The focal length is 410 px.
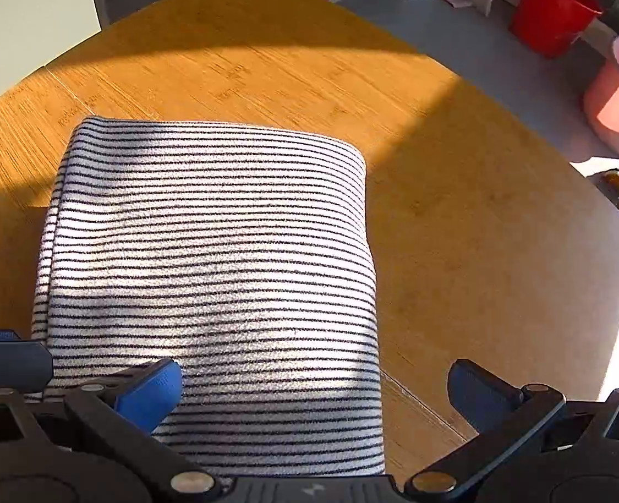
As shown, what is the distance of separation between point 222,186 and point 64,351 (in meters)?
0.10

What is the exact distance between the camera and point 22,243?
218 millimetres

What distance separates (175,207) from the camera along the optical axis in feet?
0.56

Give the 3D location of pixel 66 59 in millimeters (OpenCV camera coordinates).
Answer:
(-222, -176, 296)

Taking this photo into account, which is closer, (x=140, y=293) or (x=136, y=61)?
(x=140, y=293)

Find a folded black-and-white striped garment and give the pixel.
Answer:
[215, 278]

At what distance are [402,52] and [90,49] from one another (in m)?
0.29

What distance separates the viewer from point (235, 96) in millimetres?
290

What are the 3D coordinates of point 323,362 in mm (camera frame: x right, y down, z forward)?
(5, 42, 150)

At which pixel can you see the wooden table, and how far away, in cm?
(474,223), 26.7 cm

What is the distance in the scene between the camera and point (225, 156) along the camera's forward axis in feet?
0.61

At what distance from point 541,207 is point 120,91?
343mm

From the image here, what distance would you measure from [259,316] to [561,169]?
0.30 metres

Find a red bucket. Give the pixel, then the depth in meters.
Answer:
(551, 11), 1.144 meters

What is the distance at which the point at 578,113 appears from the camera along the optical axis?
3.887 ft

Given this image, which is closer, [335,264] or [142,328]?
[142,328]

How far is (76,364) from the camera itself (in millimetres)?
136

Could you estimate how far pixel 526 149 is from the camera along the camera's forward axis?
0.31 m

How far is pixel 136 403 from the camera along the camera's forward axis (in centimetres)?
8.9

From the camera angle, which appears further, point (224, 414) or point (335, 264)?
point (335, 264)
